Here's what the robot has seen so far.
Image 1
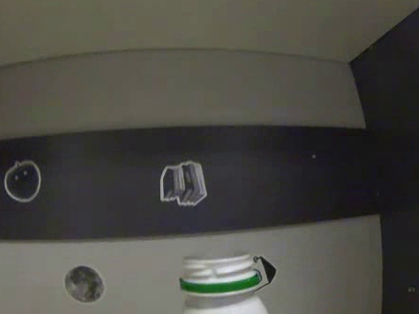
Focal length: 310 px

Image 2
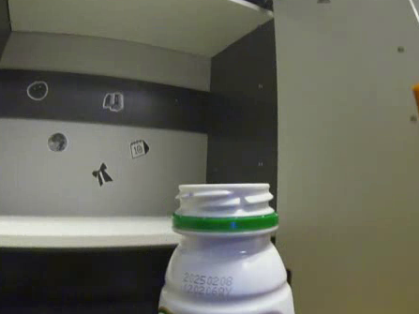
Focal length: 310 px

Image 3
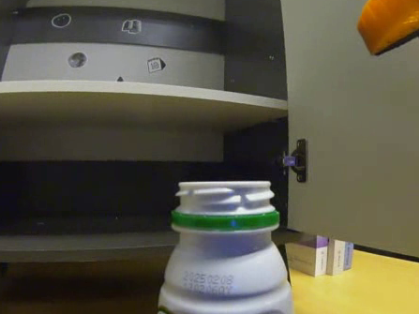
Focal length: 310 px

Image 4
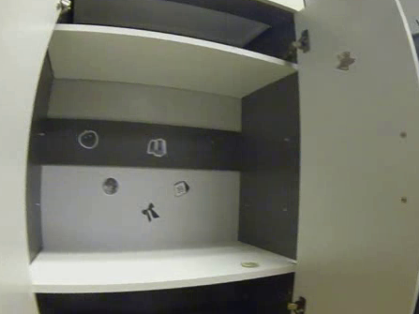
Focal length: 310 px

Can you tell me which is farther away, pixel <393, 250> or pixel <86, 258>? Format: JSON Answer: {"estimate": "pixel <86, 258>"}
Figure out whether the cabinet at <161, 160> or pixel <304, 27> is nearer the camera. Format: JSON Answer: {"estimate": "pixel <304, 27>"}
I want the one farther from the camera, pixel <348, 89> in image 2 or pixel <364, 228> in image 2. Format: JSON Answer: {"estimate": "pixel <348, 89> in image 2"}
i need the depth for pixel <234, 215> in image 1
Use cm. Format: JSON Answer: {"estimate_cm": 28.3}
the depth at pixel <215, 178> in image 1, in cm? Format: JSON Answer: {"estimate_cm": 29.0}
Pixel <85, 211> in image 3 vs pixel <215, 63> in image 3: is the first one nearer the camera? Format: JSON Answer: {"estimate": true}
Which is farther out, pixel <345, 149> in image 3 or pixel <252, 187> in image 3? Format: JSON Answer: {"estimate": "pixel <345, 149> in image 3"}
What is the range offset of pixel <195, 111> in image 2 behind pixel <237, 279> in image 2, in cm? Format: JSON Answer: {"estimate_cm": 61.8}
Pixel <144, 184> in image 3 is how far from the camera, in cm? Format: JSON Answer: {"estimate_cm": 60.1}
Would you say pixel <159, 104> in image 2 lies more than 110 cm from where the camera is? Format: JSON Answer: {"estimate": false}
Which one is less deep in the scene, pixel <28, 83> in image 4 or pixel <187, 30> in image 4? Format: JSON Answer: {"estimate": "pixel <28, 83> in image 4"}
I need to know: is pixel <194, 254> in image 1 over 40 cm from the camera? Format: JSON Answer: {"estimate": false}
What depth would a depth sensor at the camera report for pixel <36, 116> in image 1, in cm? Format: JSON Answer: {"estimate_cm": 28.2}
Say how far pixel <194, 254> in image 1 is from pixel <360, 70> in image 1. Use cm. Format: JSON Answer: {"estimate_cm": 32.9}
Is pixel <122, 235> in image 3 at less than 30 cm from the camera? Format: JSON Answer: {"estimate": false}
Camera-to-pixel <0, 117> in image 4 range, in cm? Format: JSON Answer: {"estimate_cm": 25.0}
